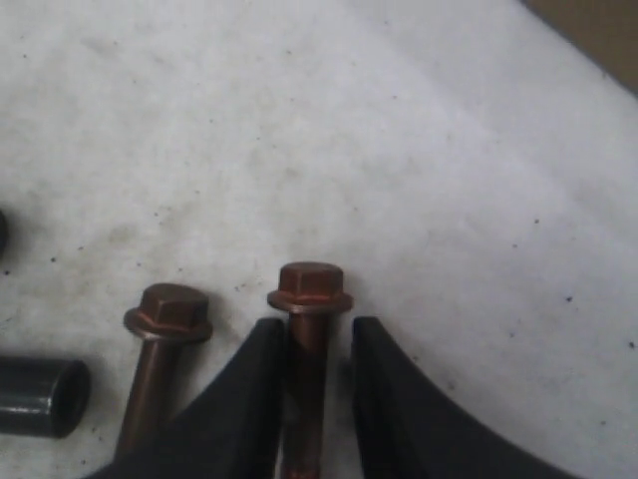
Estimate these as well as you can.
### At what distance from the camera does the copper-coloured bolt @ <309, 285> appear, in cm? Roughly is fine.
11

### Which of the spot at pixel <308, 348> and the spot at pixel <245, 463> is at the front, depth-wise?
spot at pixel <245, 463>

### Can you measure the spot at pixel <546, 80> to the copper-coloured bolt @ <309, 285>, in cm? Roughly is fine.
8

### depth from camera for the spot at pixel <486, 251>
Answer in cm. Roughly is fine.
12

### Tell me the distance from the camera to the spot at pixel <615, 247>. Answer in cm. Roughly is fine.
12

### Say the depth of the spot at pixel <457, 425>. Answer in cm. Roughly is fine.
7

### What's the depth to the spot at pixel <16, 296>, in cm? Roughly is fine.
13

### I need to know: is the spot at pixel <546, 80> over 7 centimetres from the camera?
Yes.

